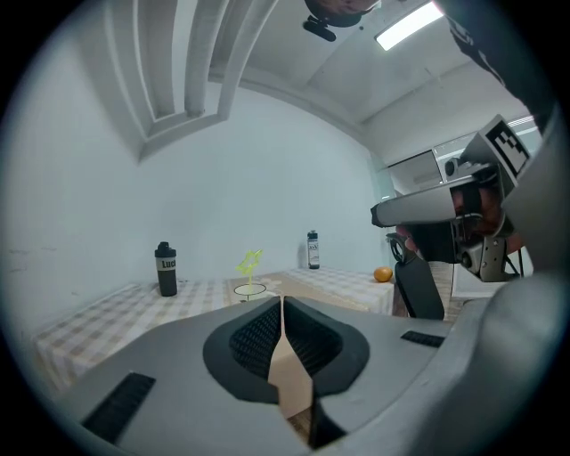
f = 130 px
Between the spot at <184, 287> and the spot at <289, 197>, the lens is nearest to the spot at <184, 287>.
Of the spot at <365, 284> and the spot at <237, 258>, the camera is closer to the spot at <365, 284>.
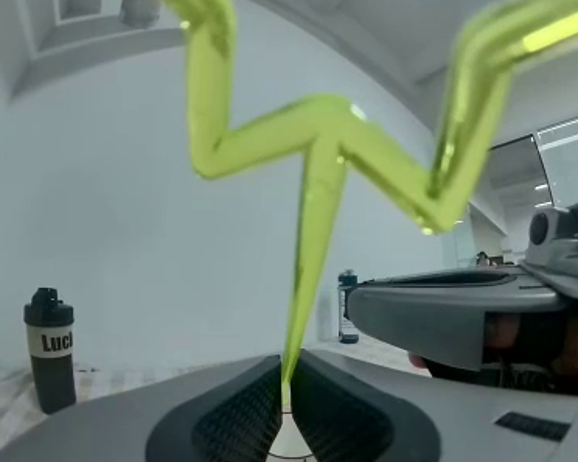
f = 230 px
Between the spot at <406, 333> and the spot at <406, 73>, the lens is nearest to the spot at <406, 333>.
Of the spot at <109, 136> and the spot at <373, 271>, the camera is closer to the spot at <109, 136>.
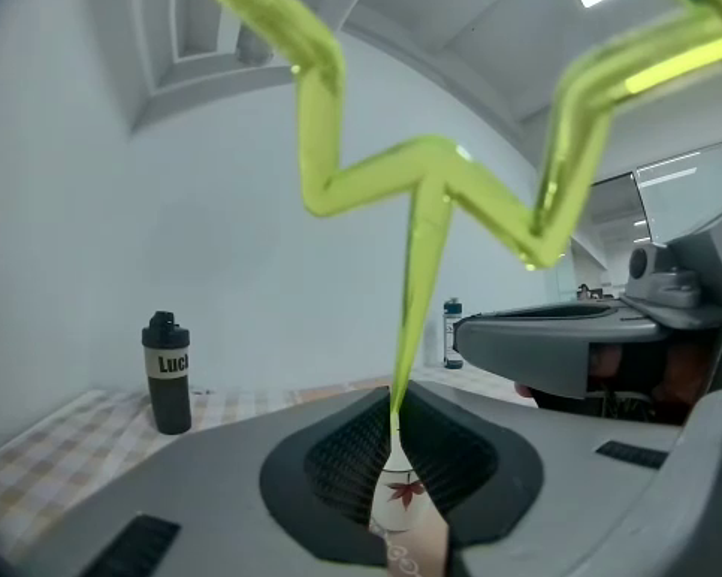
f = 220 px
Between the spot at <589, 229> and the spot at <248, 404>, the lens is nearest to the spot at <248, 404>.
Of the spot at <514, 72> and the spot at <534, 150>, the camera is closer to the spot at <514, 72>.
